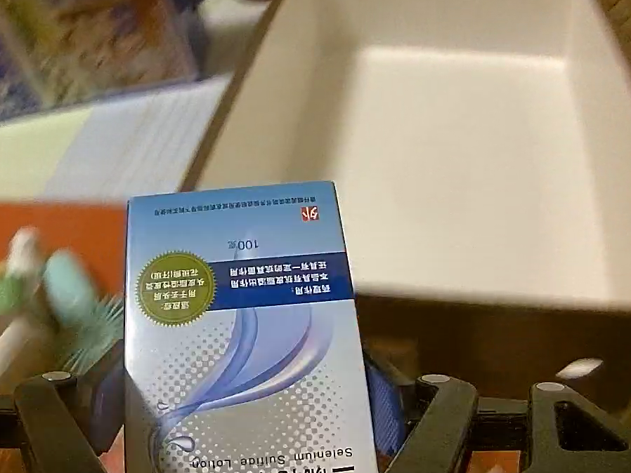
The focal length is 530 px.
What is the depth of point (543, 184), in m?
0.339
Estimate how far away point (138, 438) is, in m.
0.112
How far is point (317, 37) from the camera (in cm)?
47.0
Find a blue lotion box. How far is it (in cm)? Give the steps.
Position in the image: (244, 358)
Endpoints: (125, 354), (360, 346)
Apparent span = √((360 - 125)² + (354 - 346)²) = 235 px
Real span ≈ 5.6 cm
Distance = focal length · real span / apparent span = 530 · 5.6 / 235 = 12.6 cm
